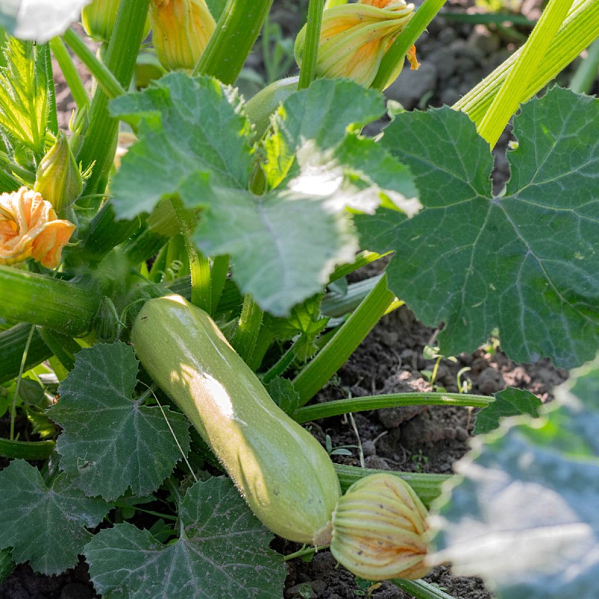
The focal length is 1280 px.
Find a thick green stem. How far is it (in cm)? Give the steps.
Pixel: (387, 403)
Edges: (293, 415), (493, 398)
Apparent size = √((493 − 293)² + (415 − 398)²) = 201 px
Real size ≈ 13.9 cm
Distance = focal length × real size / apparent size = 1280 × 13.9 / 201 = 88.5 cm
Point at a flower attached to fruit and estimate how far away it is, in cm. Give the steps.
Pixel: (381, 530)
Edges: (365, 477), (394, 577)
Apparent size = √((394 − 365)² + (577 − 477)²) = 104 px
Real size ≈ 5.7 cm
Distance = focal length × real size / apparent size = 1280 × 5.7 / 104 = 70.2 cm
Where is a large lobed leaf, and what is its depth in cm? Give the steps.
Pixel: (295, 198)
Edges: (113, 114), (417, 207)
Apparent size = √((417 − 113)² + (207 − 114)²) = 318 px
Real size ≈ 17.0 cm
Distance = focal length × real size / apparent size = 1280 × 17.0 / 318 = 68.4 cm
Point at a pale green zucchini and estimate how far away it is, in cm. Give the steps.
Pixel: (239, 419)
Edges: (147, 302), (329, 541)
Apparent size = √((329 − 147)² + (541 − 302)²) = 300 px
Real size ≈ 18.4 cm
Distance = focal length × real size / apparent size = 1280 × 18.4 / 300 = 78.5 cm
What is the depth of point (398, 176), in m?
0.67
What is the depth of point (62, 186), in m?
0.80
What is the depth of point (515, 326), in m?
0.79
